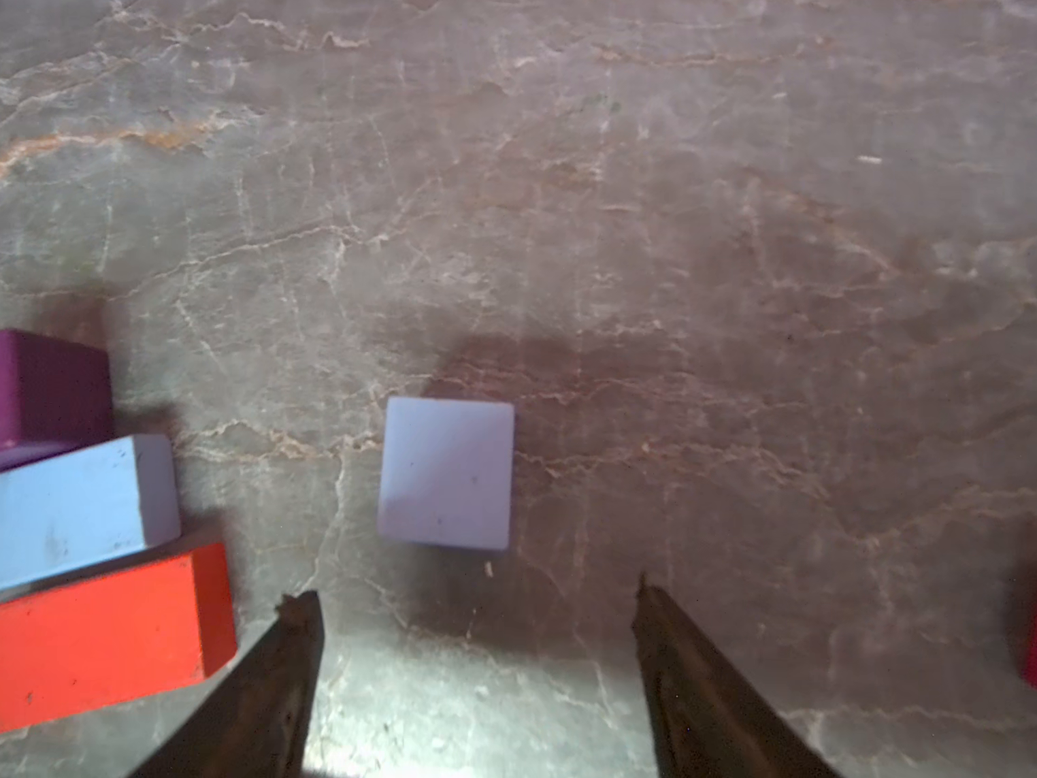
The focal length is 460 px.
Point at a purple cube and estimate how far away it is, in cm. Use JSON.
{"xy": [7, 399], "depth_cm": 11.4}
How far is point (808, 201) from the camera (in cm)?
13.8
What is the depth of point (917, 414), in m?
0.126
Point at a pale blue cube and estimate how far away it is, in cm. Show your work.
Position in the image: (446, 472)
Edges: (381, 469), (512, 477)
Apparent span = √((512 − 381)² + (477 − 469)²) = 131 px
Physical span ≈ 3.0 cm
Depth = focal length × physical span / apparent span = 460 × 3.0 / 131 = 10.5 cm
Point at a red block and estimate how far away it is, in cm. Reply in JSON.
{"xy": [102, 637], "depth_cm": 11.7}
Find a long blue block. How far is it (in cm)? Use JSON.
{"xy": [49, 516], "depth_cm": 12.2}
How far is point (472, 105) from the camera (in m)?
0.150
